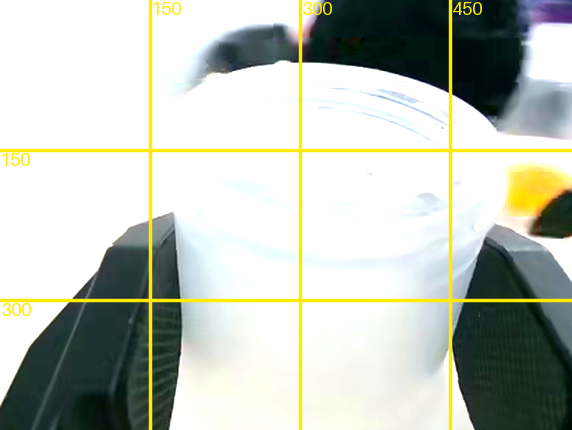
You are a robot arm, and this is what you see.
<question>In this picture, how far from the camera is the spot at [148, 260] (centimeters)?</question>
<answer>The spot at [148, 260] sits about 7.5 centimeters away.</answer>
